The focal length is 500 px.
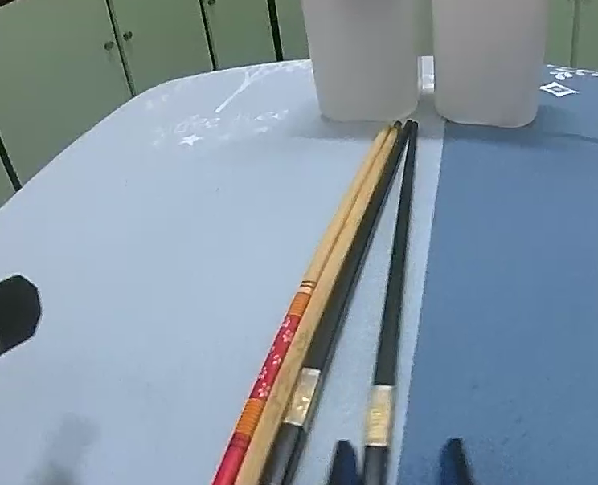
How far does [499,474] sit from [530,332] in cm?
5.4

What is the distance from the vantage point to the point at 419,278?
178mm

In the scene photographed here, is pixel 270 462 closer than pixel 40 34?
Yes

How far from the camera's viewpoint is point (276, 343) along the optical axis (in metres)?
0.158

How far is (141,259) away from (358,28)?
0.579ft

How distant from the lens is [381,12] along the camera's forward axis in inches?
10.39

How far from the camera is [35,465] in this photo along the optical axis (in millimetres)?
141

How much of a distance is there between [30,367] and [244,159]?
16.8 cm

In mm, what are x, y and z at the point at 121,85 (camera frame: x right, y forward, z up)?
(-606, 1530, 539)

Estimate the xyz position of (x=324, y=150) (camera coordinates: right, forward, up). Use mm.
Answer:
(13, 282, 53)

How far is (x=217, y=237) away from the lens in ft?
0.744

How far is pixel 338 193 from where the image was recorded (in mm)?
238

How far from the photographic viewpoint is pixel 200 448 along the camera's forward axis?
0.135 metres

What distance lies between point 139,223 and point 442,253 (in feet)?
0.519

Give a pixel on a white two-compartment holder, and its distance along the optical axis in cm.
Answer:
(364, 26), 27.2 cm

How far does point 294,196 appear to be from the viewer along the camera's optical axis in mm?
245

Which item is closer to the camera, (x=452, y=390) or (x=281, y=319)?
(x=452, y=390)

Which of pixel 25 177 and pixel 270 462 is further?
pixel 25 177
